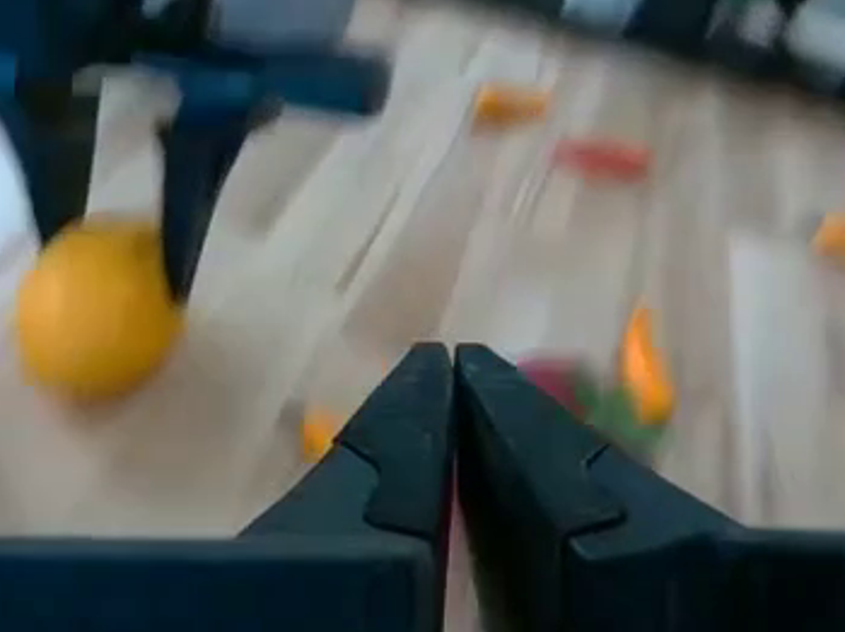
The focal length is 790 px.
> width of the lemon, in centimeters?
about 5.2 centimeters
